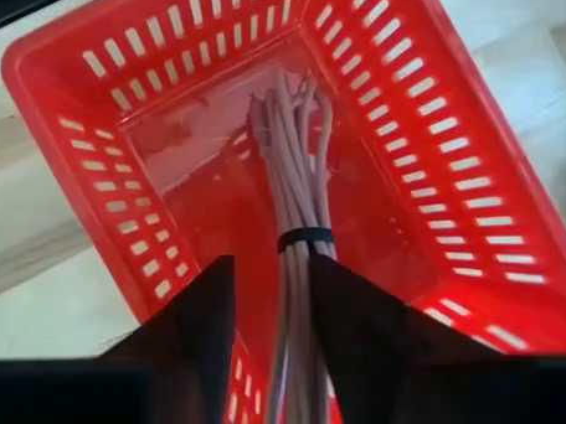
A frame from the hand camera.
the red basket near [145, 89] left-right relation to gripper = left
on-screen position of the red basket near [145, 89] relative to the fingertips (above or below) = above
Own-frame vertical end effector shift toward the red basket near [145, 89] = up
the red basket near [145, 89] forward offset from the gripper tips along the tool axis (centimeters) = 5.5
